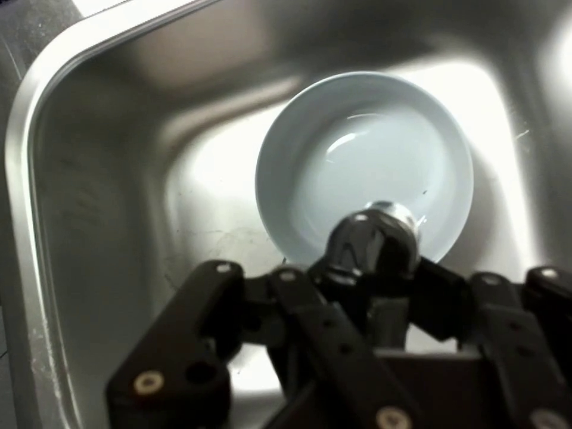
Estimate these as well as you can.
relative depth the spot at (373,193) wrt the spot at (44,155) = 2.4 inches.
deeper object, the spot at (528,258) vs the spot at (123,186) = The spot at (123,186).
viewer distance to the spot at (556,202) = 14.4 inches.
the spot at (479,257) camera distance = 15.8 inches.
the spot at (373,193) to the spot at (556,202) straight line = 6.0 inches.
